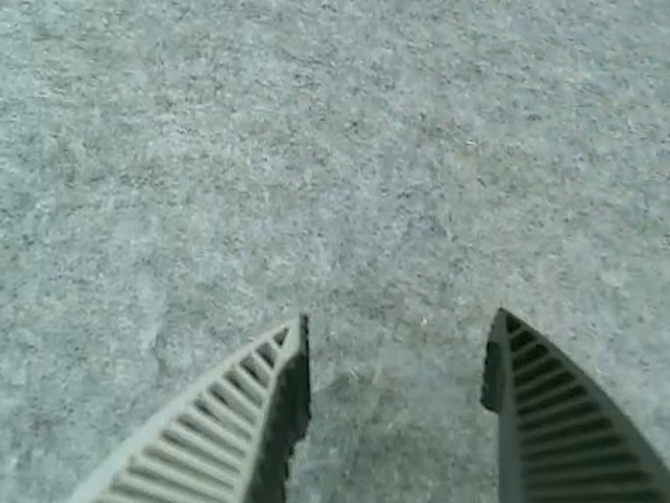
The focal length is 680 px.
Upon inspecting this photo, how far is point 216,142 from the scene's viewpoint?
24.2 cm

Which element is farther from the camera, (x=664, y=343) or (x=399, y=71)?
(x=399, y=71)

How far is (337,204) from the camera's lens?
238mm

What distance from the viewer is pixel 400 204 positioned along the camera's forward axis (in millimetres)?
245

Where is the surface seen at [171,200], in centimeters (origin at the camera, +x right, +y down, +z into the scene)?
(-5.3, -1.7, 22.4)

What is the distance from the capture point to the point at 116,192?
0.221m

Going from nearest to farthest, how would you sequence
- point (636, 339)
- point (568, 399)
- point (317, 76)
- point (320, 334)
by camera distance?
point (568, 399) → point (320, 334) → point (636, 339) → point (317, 76)

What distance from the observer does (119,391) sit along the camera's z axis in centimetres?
18.9

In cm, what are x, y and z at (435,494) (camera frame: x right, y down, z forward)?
(2.8, 6.7, 19.2)

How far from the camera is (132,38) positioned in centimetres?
26.1

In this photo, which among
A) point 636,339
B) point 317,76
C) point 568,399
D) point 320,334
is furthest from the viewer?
point 317,76

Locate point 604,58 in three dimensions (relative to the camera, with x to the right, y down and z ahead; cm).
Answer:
(13.0, -9.3, 32.0)

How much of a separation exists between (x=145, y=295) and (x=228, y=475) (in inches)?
4.88

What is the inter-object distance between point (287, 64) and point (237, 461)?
0.208 m

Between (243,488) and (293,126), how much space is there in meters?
0.184

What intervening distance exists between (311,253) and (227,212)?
0.031 m

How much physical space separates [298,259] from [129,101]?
8.5 cm

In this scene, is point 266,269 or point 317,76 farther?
point 317,76

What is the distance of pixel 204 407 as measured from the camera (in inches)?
4.08

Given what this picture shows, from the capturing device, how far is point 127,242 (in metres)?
0.212

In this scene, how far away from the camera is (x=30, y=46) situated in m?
0.247

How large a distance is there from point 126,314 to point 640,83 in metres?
0.254
